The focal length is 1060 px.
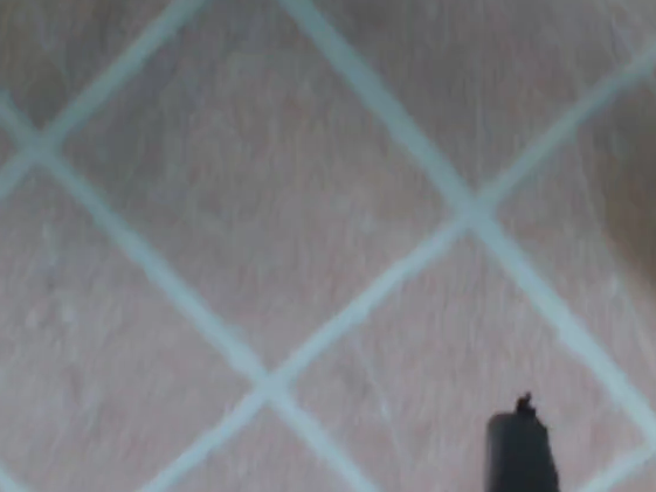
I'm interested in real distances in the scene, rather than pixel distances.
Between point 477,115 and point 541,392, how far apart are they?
0.155 feet

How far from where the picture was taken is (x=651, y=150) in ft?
0.531

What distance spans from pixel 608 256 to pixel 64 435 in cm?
9.1

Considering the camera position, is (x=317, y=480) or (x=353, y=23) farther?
(x=317, y=480)

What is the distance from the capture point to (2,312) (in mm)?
164

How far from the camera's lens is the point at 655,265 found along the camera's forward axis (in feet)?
0.549

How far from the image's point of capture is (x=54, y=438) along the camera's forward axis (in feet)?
0.560

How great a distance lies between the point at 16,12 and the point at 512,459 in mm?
96

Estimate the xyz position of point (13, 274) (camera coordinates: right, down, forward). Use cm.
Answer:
(-4.8, 0.4, 16.3)

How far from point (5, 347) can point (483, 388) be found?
0.249 feet

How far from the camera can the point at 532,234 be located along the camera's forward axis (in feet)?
0.541

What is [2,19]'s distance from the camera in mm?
152

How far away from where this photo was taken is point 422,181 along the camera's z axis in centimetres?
16.2

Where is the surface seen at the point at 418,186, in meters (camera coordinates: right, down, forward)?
(0.014, -0.009, 0.162)

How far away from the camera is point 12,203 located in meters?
0.159

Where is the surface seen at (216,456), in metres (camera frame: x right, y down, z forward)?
(-0.018, 0.034, 0.173)

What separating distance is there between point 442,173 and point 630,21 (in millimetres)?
35

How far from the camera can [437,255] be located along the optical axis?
16.5 cm

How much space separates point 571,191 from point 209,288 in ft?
0.190
